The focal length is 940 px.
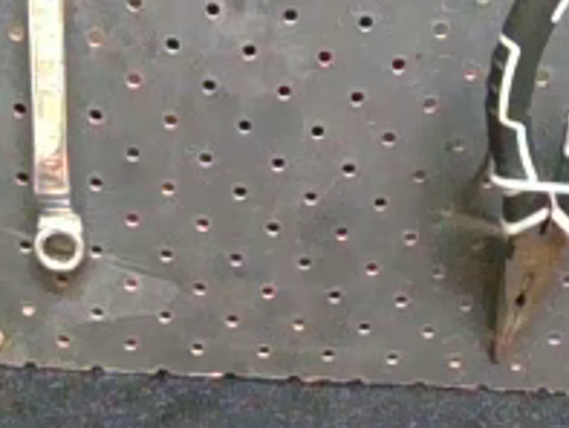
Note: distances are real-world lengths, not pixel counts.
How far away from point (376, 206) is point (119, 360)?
12.1 centimetres

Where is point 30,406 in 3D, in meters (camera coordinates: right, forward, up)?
(-0.096, 0.357, -0.074)

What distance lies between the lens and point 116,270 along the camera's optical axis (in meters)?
0.36

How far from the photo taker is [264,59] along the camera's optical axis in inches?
13.18

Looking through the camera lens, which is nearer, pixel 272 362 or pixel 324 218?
pixel 324 218

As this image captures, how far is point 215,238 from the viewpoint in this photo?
1.183 feet

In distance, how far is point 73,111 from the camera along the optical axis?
1.122 ft

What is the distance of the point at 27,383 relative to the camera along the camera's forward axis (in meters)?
0.37

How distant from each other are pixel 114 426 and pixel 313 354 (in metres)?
0.09

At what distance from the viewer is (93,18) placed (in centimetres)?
33.0

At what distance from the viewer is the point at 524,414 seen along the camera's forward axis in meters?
0.37

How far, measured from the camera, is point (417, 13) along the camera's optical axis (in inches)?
12.93

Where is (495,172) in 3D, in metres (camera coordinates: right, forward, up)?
(0.072, 0.319, 0.014)

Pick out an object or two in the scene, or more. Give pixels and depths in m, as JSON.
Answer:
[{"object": "pliers", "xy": [530, 232], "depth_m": 0.332}, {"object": "wrench", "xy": [41, 1], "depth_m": 0.325}]

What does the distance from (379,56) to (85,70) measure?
0.10 m

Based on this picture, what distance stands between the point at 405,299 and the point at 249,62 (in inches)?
4.40
